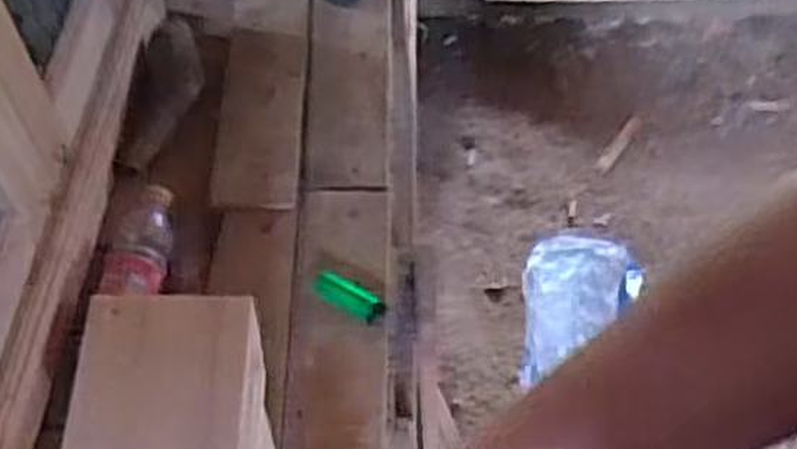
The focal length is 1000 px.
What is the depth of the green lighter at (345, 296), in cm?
94.0
